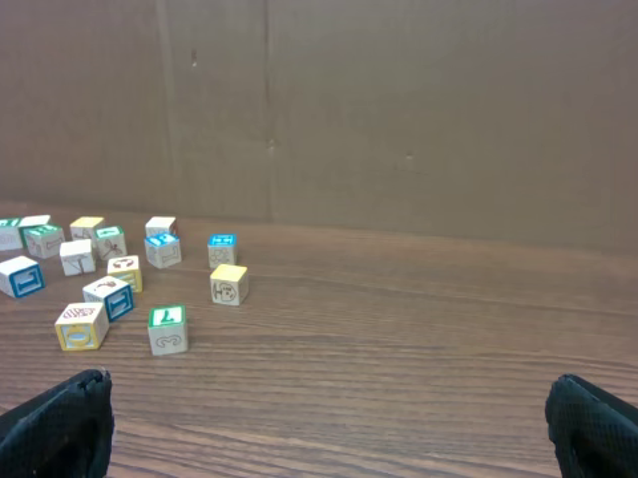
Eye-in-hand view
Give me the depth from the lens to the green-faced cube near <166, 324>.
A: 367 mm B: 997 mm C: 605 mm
A: 367 mm
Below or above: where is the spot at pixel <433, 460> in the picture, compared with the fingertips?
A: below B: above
A: below
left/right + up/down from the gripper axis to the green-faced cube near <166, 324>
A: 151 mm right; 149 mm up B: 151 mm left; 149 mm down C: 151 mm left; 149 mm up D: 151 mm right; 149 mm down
B: 151 mm left; 149 mm down
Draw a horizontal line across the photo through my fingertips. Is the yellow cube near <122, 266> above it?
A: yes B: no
A: yes
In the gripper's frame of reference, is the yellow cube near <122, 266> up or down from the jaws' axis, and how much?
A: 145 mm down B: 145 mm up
A: 145 mm down
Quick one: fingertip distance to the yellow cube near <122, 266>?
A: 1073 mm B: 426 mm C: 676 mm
B: 426 mm
